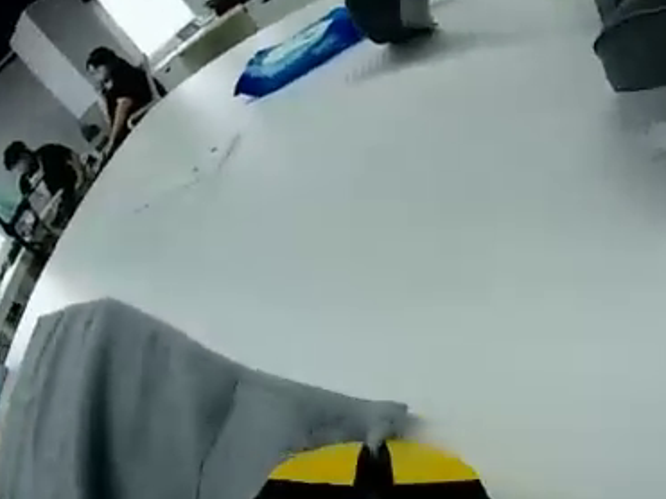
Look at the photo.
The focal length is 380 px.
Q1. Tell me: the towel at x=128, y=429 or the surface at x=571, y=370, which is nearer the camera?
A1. The surface at x=571, y=370.

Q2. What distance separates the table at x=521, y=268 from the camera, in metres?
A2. 0.135 m.

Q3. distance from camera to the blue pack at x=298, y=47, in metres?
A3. 0.408 m.

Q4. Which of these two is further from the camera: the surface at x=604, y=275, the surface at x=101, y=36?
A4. The surface at x=101, y=36.

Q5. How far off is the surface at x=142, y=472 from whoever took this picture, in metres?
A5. 0.178 m.

